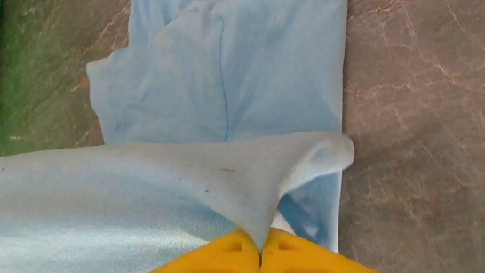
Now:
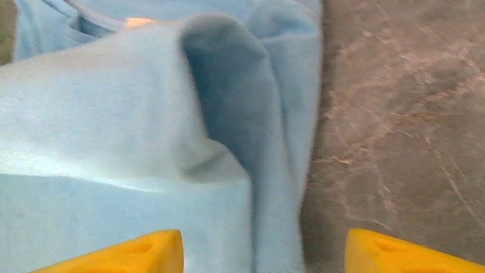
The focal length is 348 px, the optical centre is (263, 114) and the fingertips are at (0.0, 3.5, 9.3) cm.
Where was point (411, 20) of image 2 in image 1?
out of view
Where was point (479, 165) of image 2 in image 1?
[470, 2]
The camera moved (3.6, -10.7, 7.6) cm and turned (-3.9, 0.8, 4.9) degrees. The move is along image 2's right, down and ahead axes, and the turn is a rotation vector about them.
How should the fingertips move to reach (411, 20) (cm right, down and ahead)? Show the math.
Match in image 1: out of view, so can't triangulate
Estimated depth ≈ 12.8 cm
Right of the camera = (x - centre x) * depth / focal length = (411 - 263) * 12.8 / 348 = 5.4 cm
Down from the camera = (y - centre y) * depth / focal length = (20 - 114) * 12.8 / 348 = -3.5 cm
From the fingertips = (right, down, depth) - fingertips = (5.4, -3.5, 12.8) - (0.0, 3.5, 9.3) = (5.4, -7.0, 3.5) cm
Between the fingers? no
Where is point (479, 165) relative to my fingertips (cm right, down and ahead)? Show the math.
Match in image 1: (470, 2)
Lens distortion: small
Without the rotation = (470, 2) rotated by (3.9, -0.8, -4.9) degrees = (457, -41)
Parallax in y = -41 - 165 = -206 px
Pixels from centre = -41 - 114 = -155 px
Depth = (focal length * move down - pixels from centre * move ahead) / parallax = (348 * (-10.7) - (-155) * 7.6) / (-206) = (-3723.6 - (-1178)) / (-206) = -2545.6 / (-206) = 12.4 cm
Right of the camera = (x - centre x) * depth / focal length = (479 - 263) * 12.4 / 348 = 7.7 cm
Down from the camera = (y - centre y) * depth / focal length = (165 - 114) * 12.4 / 348 = 1.8 cm
From the fingertips = (right, down, depth) - fingertips = (7.7, 1.8, 12.4) - (0.0, 3.5, 9.3) = (7.7, -1.7, 3.1) cm
Between the fingers? no
